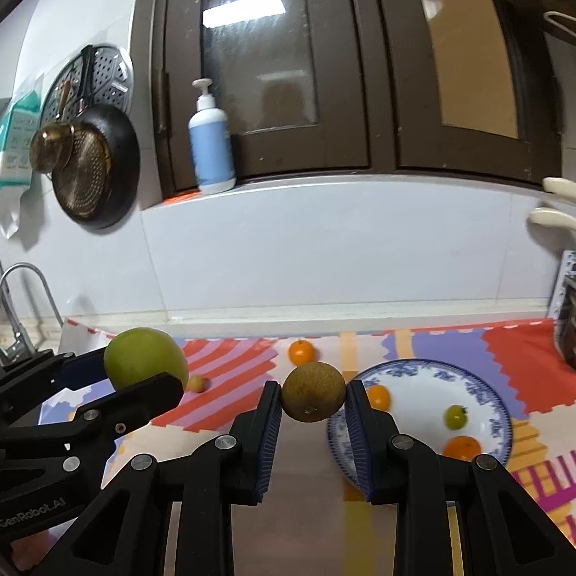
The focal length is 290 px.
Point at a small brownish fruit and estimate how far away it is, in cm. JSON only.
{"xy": [312, 393], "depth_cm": 10.5}
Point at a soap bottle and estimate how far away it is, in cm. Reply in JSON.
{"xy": [210, 142], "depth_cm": 33.7}
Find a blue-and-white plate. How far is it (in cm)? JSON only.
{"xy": [423, 386], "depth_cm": 34.4}
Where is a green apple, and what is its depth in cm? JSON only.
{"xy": [140, 353], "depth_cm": 11.9}
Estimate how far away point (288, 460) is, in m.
0.274
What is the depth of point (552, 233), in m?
0.346
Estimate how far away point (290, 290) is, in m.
0.439
